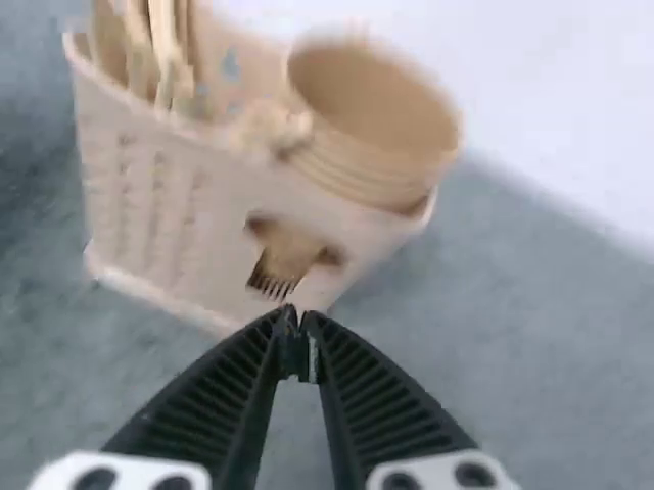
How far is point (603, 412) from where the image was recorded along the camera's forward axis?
346 millimetres

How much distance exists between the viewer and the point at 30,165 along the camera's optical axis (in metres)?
0.309

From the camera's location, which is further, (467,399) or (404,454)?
(467,399)

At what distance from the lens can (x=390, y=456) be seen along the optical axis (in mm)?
82

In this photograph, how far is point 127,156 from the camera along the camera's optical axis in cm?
20.4

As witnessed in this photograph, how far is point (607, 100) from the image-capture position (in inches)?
17.70

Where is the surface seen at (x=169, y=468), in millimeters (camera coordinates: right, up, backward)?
(-24, -36, -73)

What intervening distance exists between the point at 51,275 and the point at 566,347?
0.370 m

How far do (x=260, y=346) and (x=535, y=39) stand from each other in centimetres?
43.7

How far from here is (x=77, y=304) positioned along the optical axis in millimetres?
267

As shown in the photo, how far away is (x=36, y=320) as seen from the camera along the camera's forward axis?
0.256 m

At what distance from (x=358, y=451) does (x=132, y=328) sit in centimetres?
22.1

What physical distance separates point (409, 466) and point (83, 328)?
0.782 ft

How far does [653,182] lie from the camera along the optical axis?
493 millimetres

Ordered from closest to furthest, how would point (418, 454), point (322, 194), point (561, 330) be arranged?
point (418, 454), point (322, 194), point (561, 330)

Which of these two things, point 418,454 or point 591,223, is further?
point 591,223

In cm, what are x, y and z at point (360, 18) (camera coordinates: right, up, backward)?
(3.9, 22.2, -46.9)

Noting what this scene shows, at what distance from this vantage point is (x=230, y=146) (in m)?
0.185

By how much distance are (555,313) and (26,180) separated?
1.332ft

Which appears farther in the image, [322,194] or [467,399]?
[467,399]

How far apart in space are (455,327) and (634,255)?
0.848 ft

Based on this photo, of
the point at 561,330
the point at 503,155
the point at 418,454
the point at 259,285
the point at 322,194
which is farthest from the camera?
the point at 503,155

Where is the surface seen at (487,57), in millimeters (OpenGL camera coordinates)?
(163, 179, -458)
